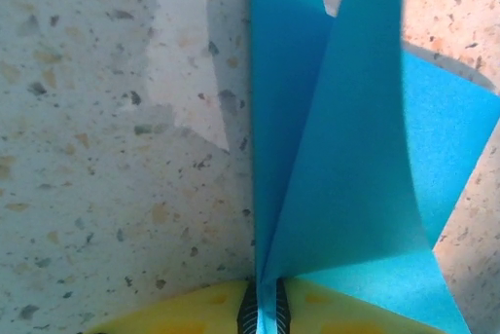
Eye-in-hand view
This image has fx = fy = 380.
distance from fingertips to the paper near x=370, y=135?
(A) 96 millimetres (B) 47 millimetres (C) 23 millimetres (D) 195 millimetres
B

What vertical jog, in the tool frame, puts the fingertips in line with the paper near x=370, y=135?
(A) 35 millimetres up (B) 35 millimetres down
A

